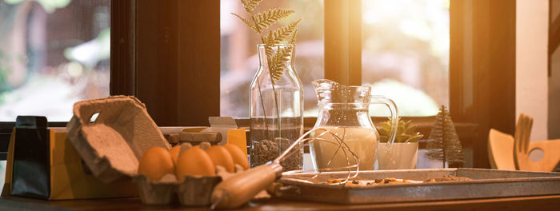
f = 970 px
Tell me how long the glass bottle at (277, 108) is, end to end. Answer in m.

0.22 metres

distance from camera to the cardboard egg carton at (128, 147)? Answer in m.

1.33 metres

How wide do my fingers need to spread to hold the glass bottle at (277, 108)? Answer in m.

0.09 metres

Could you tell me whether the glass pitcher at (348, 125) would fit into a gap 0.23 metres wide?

Yes

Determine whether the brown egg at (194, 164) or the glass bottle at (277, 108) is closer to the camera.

The brown egg

